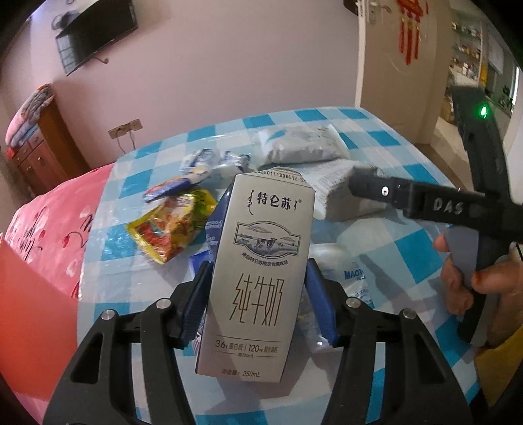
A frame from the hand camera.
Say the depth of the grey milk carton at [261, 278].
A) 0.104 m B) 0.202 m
A)
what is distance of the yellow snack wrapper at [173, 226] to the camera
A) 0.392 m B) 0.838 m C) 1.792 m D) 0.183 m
D)
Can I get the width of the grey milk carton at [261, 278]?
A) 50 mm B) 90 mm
A)
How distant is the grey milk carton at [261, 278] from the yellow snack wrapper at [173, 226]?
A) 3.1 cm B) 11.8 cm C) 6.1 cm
B)
